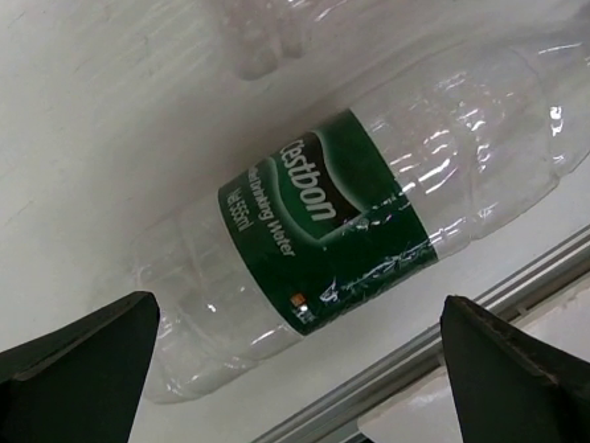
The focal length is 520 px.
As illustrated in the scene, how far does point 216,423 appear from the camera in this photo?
279 millimetres

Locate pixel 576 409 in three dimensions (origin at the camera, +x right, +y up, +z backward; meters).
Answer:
(0.039, -0.026, -0.068)

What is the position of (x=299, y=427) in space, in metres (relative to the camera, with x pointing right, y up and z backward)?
(0.003, -0.120, -0.295)

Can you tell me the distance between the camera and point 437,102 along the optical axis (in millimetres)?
161

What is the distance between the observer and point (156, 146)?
0.197 metres

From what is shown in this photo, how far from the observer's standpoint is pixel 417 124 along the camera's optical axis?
159 mm

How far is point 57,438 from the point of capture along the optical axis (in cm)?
9.5

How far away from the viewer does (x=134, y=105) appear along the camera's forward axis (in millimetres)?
189

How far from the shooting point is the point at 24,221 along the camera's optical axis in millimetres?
204

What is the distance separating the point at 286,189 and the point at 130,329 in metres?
0.063

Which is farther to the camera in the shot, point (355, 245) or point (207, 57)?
point (207, 57)

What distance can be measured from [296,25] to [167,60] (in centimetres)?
4.7

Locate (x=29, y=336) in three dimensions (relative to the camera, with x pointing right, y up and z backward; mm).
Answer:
(-118, -51, -231)

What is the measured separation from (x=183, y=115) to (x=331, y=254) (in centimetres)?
7.9

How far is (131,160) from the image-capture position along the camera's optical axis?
199mm

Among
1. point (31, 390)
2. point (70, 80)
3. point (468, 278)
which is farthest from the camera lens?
point (468, 278)

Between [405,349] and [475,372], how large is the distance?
0.545 feet

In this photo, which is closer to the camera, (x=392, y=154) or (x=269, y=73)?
(x=392, y=154)

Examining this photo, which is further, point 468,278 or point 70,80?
point 468,278

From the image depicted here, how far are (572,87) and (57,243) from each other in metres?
0.196

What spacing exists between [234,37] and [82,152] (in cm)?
7.0

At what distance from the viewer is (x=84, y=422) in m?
0.105

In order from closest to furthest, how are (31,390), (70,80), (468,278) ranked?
(31,390)
(70,80)
(468,278)
